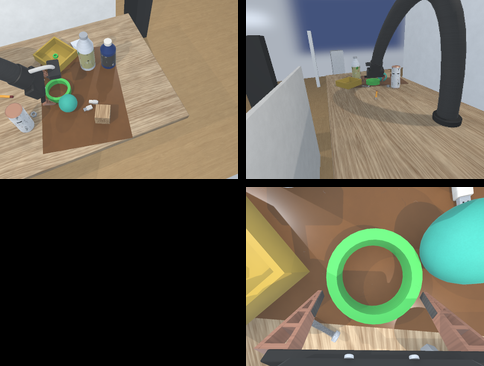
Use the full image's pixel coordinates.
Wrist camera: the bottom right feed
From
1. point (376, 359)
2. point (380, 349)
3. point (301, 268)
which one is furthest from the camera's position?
point (380, 349)

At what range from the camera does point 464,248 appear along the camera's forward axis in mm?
61

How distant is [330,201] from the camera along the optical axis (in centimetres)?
11.3

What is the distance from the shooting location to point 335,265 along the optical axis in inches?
3.74

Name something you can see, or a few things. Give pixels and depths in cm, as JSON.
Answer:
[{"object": "bolt", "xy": [326, 330], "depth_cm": 11.7}, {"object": "ball", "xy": [456, 244], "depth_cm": 6.3}, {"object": "USB stick", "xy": [462, 194], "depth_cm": 10.4}]

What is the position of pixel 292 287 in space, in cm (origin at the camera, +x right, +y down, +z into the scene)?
(-9.2, 1.4, 12.2)

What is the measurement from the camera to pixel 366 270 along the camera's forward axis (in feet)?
0.391

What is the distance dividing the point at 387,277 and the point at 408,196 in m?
0.098

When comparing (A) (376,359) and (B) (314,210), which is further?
(B) (314,210)

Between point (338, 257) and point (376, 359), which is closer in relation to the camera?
point (376, 359)

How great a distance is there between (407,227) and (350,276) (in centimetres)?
9.2

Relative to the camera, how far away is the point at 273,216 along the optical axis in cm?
11.5

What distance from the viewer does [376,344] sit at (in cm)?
12.8

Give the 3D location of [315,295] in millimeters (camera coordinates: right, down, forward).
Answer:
(-51, 20, 96)

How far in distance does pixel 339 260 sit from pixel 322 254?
0.039 metres

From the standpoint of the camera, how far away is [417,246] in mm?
116

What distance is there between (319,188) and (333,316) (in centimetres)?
15.6

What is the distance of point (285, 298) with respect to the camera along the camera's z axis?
123mm
